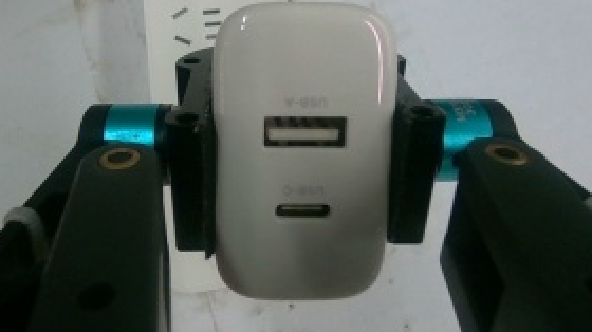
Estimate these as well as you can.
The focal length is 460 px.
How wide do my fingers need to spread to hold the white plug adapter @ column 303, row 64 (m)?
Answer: Somewhere near 0.034 m.
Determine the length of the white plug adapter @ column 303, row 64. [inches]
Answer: About 2.3 in.
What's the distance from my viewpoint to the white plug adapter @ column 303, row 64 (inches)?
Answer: Estimated at 3.5 in.
